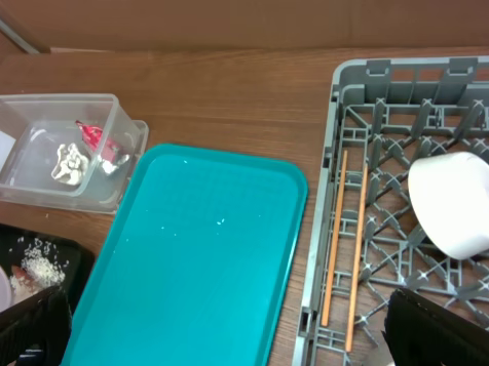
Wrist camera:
**Question:** Say the depth of the cup at (459, 195).
Options: 50 centimeters | 33 centimeters
**Answer:** 33 centimeters

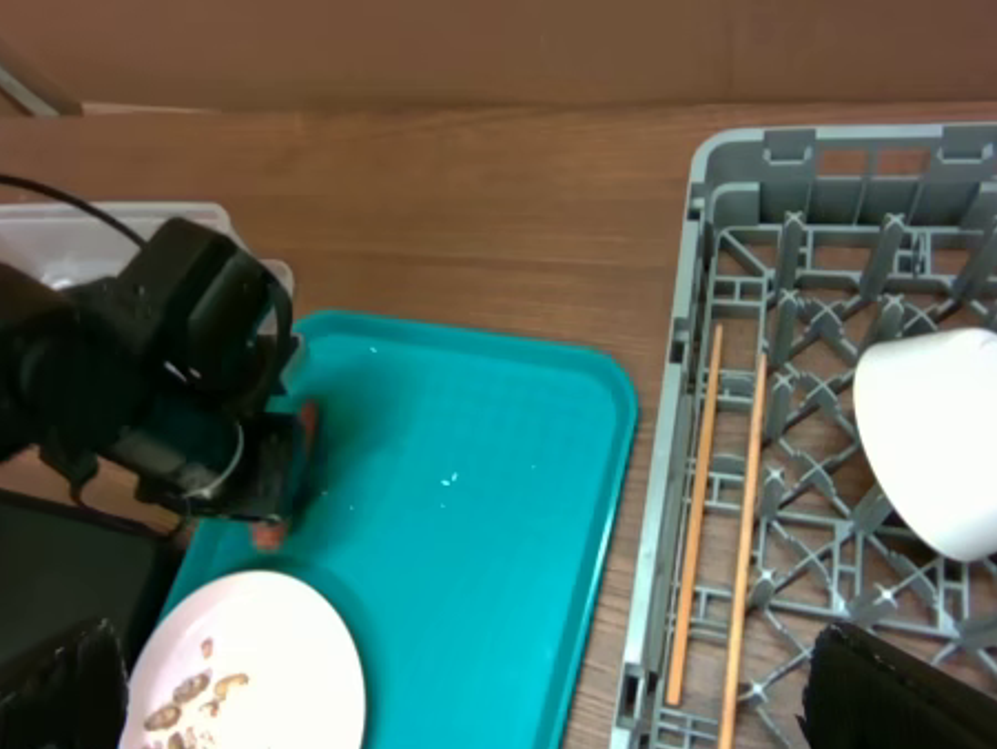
**Question:** Say the depth of the cup at (964, 424).
Options: 71 centimeters | 33 centimeters
**Answer:** 33 centimeters

